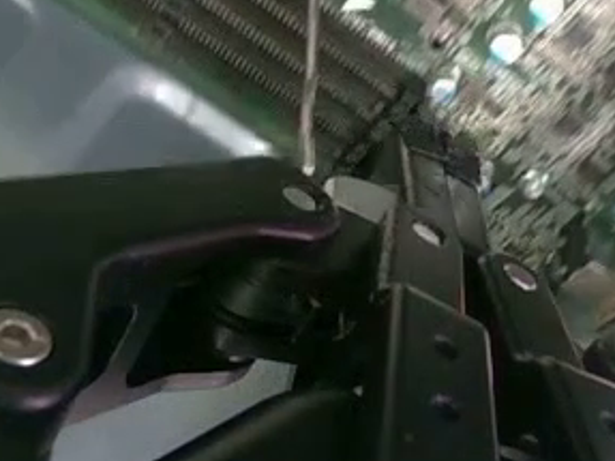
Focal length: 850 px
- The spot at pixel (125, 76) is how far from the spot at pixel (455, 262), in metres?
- approx. 0.151 m
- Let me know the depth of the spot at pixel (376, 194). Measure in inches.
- approx. 5.2 in
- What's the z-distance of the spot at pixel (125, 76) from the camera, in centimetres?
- approx. 24.1 cm
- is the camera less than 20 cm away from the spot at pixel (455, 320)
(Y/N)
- Y
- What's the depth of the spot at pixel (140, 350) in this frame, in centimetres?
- approx. 9.9 cm
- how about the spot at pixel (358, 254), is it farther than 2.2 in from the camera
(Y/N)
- Y
